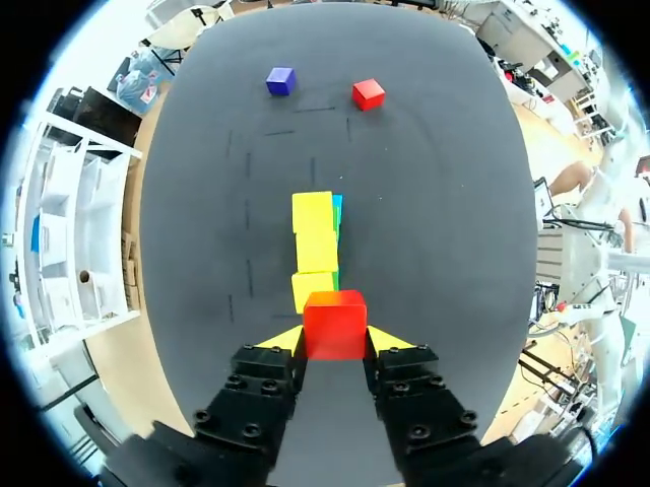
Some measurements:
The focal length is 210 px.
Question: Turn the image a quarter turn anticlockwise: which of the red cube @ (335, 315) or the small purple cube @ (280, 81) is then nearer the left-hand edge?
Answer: the small purple cube

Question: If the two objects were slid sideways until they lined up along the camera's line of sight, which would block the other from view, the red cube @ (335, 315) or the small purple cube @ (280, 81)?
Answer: the red cube

